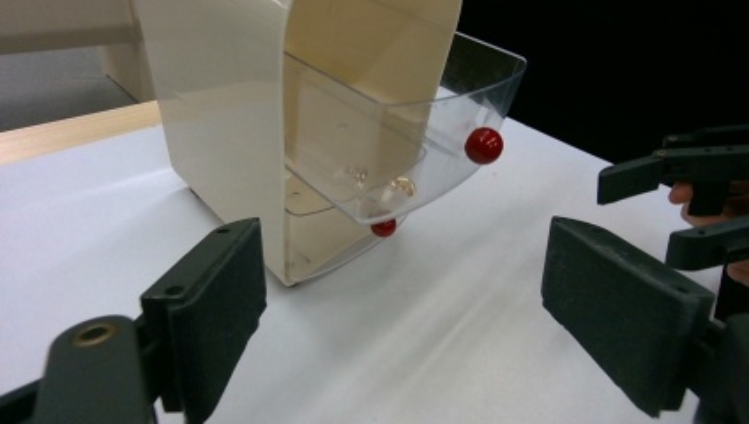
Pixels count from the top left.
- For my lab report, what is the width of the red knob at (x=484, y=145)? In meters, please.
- 0.017 m.
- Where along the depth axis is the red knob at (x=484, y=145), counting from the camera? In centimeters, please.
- 17.5 cm.
